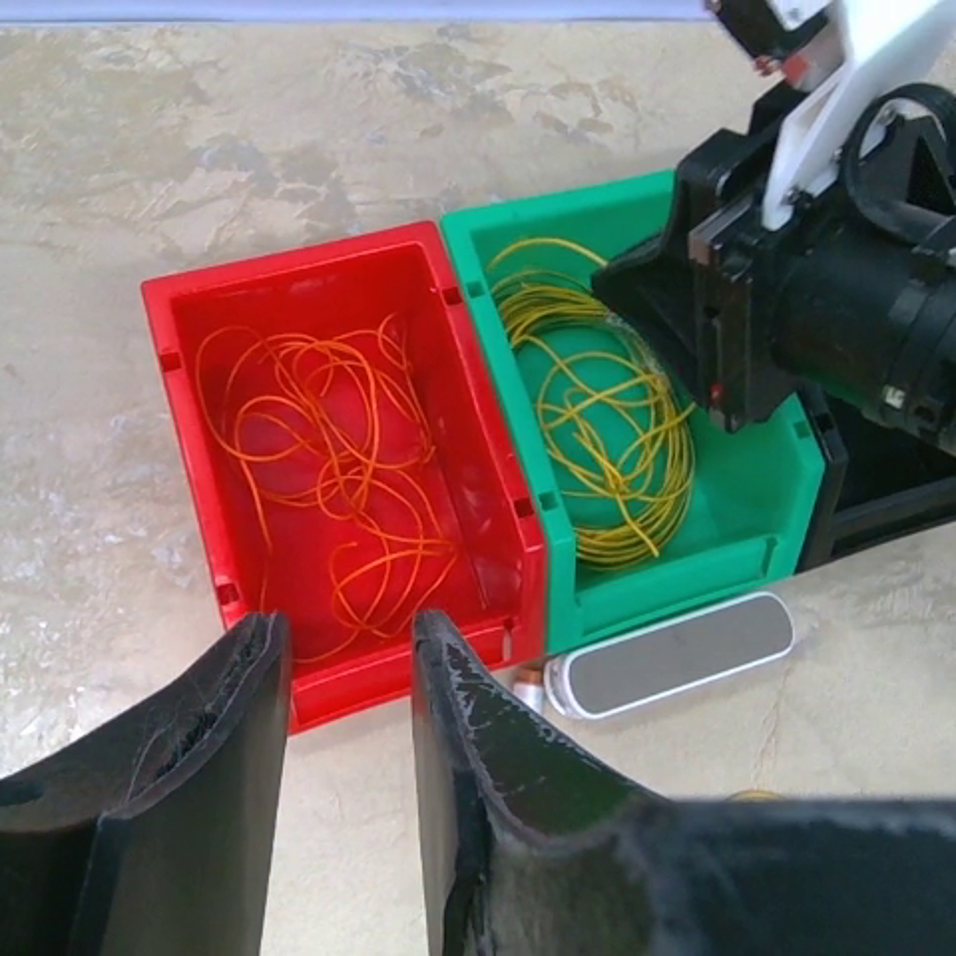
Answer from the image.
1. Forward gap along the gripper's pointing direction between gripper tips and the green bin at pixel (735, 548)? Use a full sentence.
Counting only the direction the gripper points, the green bin is ahead of the jaw tips by 14.4 cm.
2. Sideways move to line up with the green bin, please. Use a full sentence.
The TCP must translate sideways to align with the green bin, by 15.4 cm to the right.
